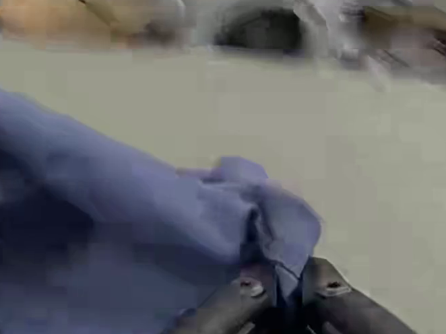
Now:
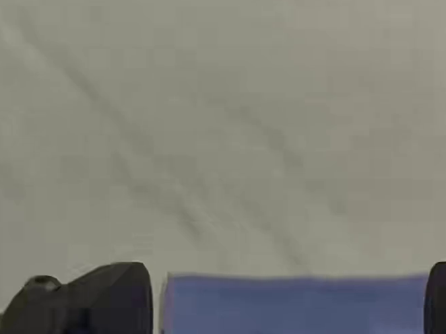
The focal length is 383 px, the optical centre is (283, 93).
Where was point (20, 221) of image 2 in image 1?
out of view
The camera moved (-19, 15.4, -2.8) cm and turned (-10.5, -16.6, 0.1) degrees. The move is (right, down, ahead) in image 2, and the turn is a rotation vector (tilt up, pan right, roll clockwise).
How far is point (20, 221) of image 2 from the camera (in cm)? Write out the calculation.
In image 1: out of view, so can't triangulate
Estimated depth: about 22.1 cm
